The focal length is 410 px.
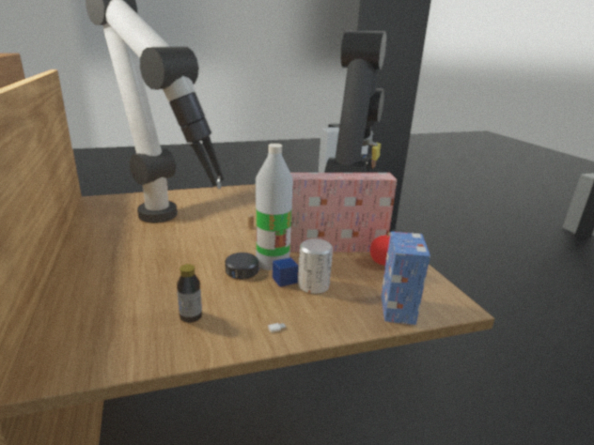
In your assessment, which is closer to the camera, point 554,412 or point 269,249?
point 269,249

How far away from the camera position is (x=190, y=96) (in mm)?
992

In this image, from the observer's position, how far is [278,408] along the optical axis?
1.533 meters

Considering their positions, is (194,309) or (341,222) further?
(341,222)

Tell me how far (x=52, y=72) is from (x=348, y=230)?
3.282 feet

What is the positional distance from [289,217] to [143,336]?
1.408 ft

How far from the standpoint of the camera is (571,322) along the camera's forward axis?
2134mm

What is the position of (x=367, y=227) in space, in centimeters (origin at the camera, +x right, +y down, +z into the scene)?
(19.0, 1.5, 113.6)

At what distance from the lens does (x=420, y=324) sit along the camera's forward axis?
882 mm

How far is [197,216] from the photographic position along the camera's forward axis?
134.3cm

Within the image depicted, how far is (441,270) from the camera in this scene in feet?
8.336

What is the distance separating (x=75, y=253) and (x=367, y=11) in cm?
206.5

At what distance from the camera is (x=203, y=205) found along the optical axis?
1434mm

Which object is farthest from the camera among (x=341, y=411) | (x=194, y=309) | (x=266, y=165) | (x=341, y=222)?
(x=341, y=411)

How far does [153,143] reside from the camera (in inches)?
48.18

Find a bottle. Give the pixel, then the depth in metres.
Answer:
(189,295), 0.815 metres

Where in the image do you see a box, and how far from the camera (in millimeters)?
(404,277), 837 millimeters

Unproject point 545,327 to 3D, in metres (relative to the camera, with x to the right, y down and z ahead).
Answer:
(1.201, 0.510, 2.087)

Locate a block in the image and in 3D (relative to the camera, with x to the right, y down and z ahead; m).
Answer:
[285, 271], at (-0.029, 0.116, 0.970)

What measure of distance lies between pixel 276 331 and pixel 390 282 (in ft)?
0.823
